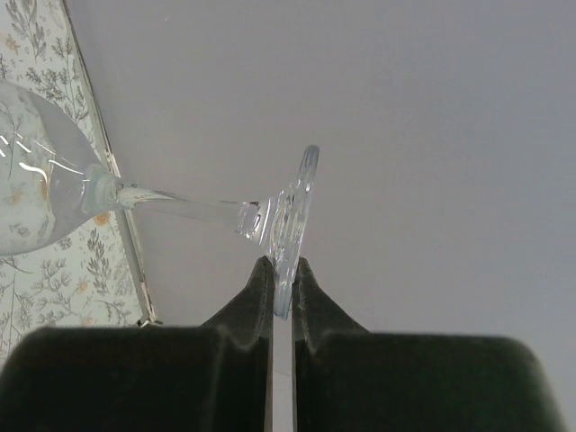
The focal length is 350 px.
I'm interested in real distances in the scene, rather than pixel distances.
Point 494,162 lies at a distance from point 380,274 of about 0.19m.
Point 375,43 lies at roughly 0.34m from the camera.
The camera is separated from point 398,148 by 0.38m.
